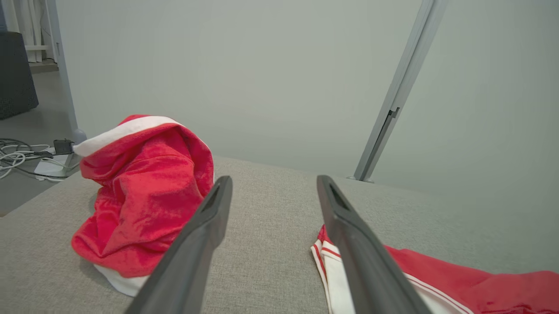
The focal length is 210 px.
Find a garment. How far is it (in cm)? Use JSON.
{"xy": [148, 162], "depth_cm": 20.3}
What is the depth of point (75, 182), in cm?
31.0
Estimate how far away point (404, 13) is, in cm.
54.6
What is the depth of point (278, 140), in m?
0.711
